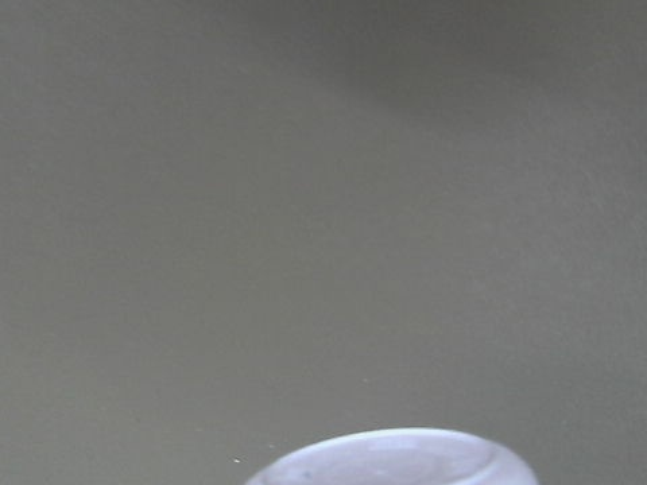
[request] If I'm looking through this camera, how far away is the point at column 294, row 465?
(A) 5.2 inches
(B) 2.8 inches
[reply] A
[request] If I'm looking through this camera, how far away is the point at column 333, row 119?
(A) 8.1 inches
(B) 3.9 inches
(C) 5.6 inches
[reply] C
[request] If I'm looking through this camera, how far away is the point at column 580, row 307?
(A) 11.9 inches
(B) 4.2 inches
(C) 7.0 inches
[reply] C
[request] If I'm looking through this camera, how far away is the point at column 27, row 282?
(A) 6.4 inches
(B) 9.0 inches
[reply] B
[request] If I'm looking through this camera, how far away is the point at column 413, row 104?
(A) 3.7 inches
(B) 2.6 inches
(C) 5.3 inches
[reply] C
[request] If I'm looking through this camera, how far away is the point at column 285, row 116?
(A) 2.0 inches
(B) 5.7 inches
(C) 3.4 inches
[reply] B
